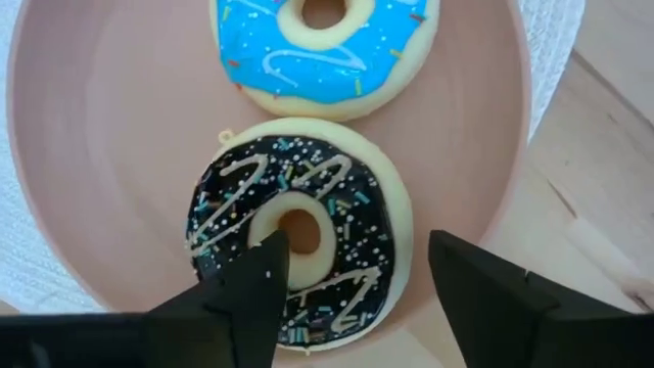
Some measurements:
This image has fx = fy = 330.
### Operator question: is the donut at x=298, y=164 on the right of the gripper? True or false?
false

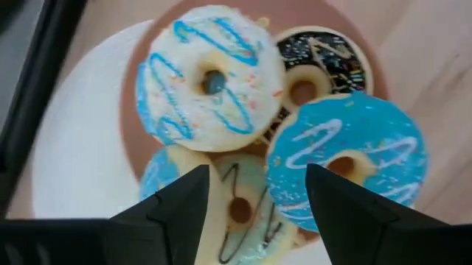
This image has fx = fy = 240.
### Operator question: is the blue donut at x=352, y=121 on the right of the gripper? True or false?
true

